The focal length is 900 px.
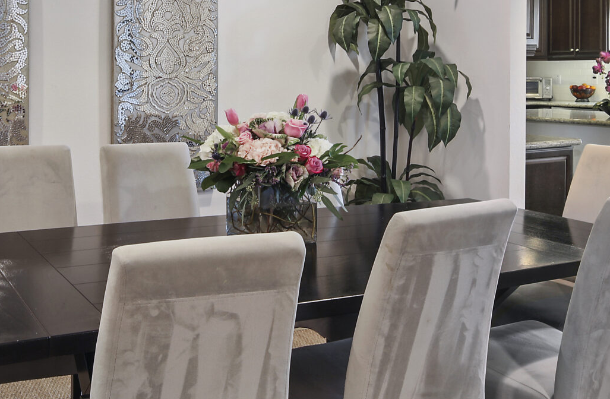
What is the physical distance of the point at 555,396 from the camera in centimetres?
225

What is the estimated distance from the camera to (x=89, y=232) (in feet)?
9.56

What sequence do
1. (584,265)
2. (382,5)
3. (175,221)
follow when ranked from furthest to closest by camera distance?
(382,5) > (175,221) > (584,265)

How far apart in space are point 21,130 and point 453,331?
9.13 ft

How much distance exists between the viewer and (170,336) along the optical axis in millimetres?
1490

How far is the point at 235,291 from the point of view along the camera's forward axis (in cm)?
153

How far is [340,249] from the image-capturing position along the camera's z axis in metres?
2.66

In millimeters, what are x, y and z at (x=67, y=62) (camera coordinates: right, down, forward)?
(-1136, -651, 4313)

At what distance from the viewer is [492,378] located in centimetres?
240

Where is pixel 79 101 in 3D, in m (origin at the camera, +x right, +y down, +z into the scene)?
(-1.09, -0.47, 4.36)

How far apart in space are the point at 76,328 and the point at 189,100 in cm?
291

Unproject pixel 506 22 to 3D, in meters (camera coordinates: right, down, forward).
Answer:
(1.03, -0.90, 4.94)

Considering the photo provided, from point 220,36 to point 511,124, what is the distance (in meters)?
1.61

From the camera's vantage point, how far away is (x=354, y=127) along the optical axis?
5306 mm

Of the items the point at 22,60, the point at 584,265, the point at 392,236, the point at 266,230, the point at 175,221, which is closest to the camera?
the point at 392,236

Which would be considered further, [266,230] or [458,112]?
[458,112]

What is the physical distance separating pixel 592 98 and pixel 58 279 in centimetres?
879

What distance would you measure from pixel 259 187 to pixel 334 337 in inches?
30.5

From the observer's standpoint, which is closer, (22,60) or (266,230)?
(266,230)

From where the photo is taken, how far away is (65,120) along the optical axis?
4317 mm

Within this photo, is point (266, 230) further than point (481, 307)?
Yes

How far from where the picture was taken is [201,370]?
5.06 ft

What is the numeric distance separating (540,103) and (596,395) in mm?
8616
